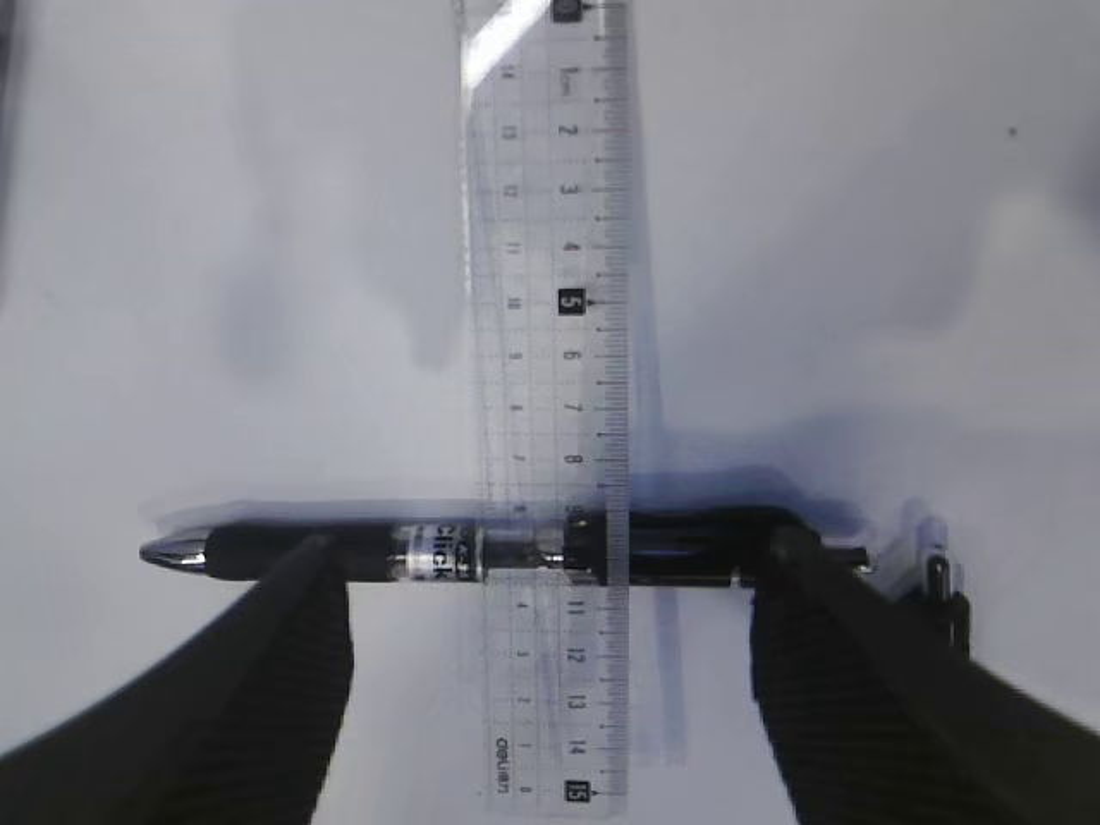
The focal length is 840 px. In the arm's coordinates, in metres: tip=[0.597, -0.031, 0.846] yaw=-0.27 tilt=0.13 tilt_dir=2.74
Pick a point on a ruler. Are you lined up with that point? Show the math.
Ruler: pixel (545, 342)
Going straight down, the gripper lands at: (570, 421)
Offset right in the image ~ -0.005 m
Offset up in the image ~ 0.015 m
Image right, in the arm's axes = (cos(yaw), sin(yaw)) = (cos(-0.27), sin(-0.27)) = (0.964, -0.267)
Image up, in the arm's axes = (-sin(yaw), cos(yaw)) = (0.267, 0.964)
Move = offset right * image right + offset up * image up = -0.005 * (0.964, -0.267) + 0.015 * (0.267, 0.964) = (-0.001, 0.016) m
New position = tip + move = (0.597, -0.031) + (-0.001, 0.016) = (0.596, -0.015) m
Distance to move = sqrt((-0.001)**2 + 0.016**2) = 0.016 m
Lined up (within 0.02 m)? 0.016 < 0.02, so yes
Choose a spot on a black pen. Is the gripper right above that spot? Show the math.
Black pen: pixel (501, 549)
Going straight down, the gripper lands at: (570, 421)
Offset right in the image ~ -0.014 m
Offset up in the image ~ -0.028 m
Image right, in the arm's axes = (cos(yaw), sin(yaw)) = (cos(-0.27), sin(-0.27)) = (0.964, -0.267)
Image up, in the arm's axes = (-sin(yaw), cos(yaw)) = (0.267, 0.964)
Move = offset right * image right + offset up * image up = -0.014 * (0.964, -0.267) + (-0.028) * (0.267, 0.964) = (-0.021, -0.023) m
New position = tip + move = (0.597, -0.031) + (-0.021, -0.023) = (0.576, -0.054) m
Distance to move = sqrt((-0.021)**2 + (-0.023)**2) = 0.031 m
Lined up (within 0.02 m)? 0.031 >= 0.02, so no
